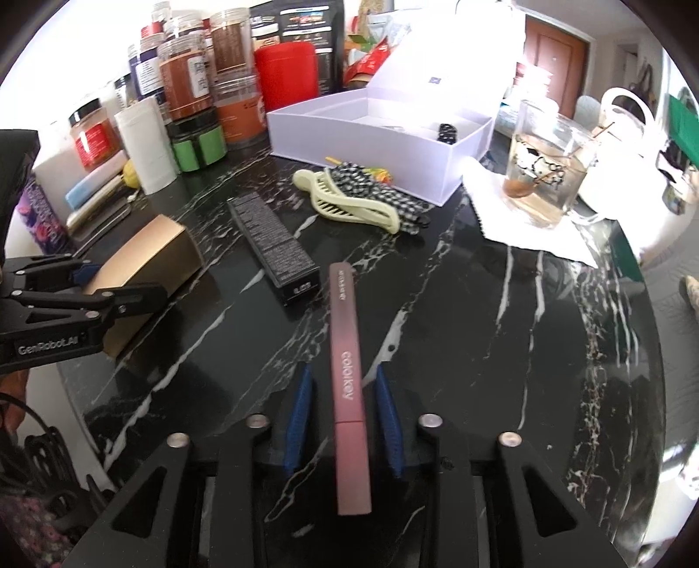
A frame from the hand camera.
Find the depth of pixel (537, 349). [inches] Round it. About 5 in
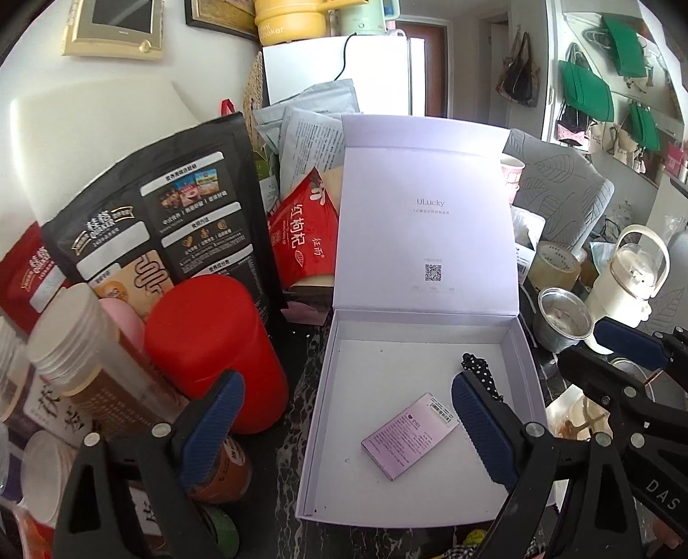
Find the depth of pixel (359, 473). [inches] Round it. About 9 in
